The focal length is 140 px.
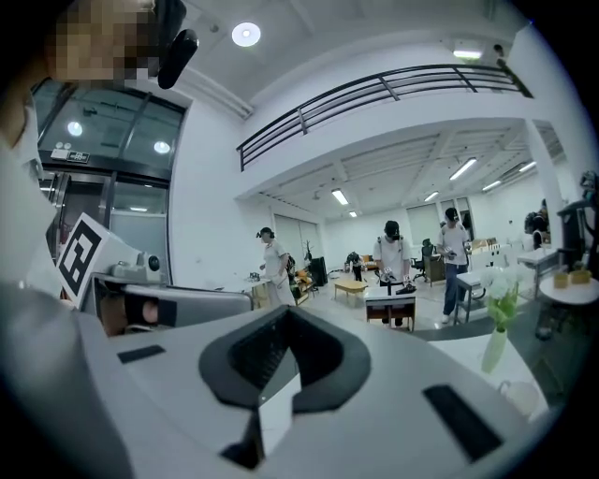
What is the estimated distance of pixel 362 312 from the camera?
243.9cm

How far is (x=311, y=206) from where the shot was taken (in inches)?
181.34

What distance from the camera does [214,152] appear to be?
2302 millimetres

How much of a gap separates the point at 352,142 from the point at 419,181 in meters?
2.918

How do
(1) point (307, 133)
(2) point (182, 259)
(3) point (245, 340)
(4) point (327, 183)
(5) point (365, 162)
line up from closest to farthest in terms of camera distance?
1. (3) point (245, 340)
2. (2) point (182, 259)
3. (1) point (307, 133)
4. (5) point (365, 162)
5. (4) point (327, 183)

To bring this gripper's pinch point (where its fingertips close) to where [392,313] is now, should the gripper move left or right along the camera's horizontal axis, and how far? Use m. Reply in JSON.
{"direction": "right", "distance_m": 1.289}

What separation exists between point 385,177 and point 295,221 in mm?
3038

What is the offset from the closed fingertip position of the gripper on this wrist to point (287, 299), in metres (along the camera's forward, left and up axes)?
(2.006, 0.073, -0.911)

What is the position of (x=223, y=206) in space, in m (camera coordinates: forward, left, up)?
(2.419, 1.284, 0.598)

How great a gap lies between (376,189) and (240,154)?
12.415 ft

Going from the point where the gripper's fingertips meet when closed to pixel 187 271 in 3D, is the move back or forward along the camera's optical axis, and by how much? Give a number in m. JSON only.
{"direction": "forward", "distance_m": 1.627}

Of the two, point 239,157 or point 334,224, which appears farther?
point 334,224

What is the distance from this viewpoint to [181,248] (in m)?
1.701

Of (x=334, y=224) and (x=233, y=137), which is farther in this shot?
(x=334, y=224)

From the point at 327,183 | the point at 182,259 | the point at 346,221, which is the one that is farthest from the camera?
the point at 346,221

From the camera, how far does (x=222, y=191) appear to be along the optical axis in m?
2.423

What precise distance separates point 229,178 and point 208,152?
25.49 inches

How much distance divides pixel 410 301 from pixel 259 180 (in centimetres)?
273.7

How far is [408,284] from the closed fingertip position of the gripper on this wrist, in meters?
1.871

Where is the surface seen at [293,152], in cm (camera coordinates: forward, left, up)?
(191.6, -0.8, 128.0)

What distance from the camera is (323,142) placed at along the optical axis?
1.675 meters

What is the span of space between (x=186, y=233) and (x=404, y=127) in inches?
126.24

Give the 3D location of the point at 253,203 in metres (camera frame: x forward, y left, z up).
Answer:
(3.103, 0.905, 0.803)

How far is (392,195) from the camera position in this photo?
4.166 metres

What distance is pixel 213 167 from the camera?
2.279m

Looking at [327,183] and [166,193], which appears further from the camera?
[327,183]

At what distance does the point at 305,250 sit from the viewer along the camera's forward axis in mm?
5132
